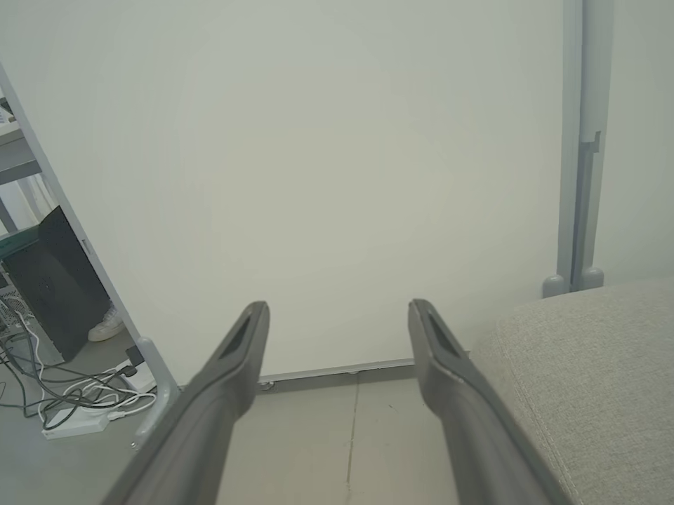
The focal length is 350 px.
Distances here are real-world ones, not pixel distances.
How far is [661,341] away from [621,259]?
44.4cm

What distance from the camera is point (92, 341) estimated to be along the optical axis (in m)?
1.43

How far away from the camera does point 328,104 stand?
59.6cm

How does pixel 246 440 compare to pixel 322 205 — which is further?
pixel 246 440

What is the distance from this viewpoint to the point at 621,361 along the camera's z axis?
309 mm

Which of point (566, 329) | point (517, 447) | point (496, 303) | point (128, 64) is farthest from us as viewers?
point (496, 303)

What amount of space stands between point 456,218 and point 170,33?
598 mm

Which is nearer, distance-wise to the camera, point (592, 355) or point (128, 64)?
point (592, 355)

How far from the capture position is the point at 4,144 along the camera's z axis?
68.9cm

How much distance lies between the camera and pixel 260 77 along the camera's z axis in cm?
58.4

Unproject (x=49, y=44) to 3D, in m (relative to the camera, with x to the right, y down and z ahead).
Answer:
(-0.508, -0.369, 0.581)

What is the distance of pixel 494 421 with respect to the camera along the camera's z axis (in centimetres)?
7.2

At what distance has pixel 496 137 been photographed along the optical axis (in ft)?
1.97

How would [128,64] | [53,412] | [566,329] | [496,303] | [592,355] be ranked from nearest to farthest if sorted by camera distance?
[592,355], [566,329], [128,64], [496,303], [53,412]

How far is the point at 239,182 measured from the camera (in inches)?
25.97

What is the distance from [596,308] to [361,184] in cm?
40.5

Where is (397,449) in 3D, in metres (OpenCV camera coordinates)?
(0.113, 0.377, 0.659)

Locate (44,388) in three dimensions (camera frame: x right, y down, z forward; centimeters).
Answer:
(-94.7, 44.3, 107.9)

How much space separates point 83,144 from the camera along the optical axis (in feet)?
2.13

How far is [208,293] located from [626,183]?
0.85 m

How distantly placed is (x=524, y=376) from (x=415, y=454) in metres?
0.39

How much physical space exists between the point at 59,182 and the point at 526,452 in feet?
2.86

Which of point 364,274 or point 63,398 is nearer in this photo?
point 364,274
